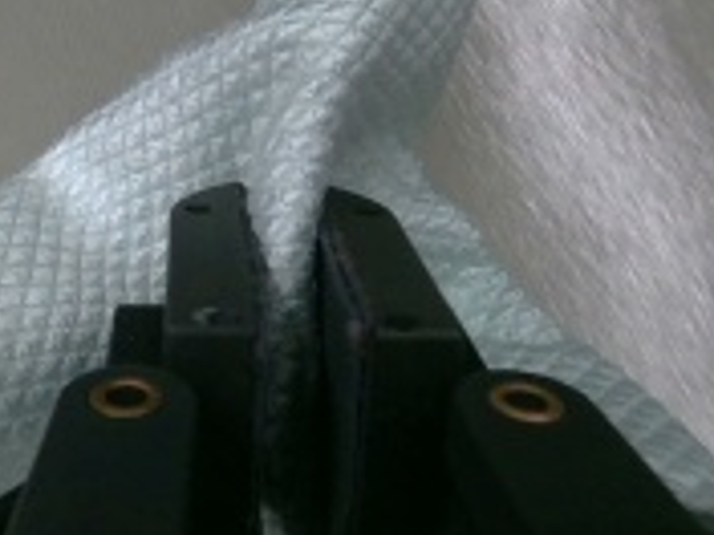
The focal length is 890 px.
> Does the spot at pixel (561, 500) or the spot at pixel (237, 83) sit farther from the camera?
The spot at pixel (237, 83)
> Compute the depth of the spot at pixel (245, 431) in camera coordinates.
8.0 cm
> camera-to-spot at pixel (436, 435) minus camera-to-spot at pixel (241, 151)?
-4.9 cm
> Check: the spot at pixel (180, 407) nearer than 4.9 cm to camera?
Nope
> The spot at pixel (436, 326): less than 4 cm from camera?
Nope
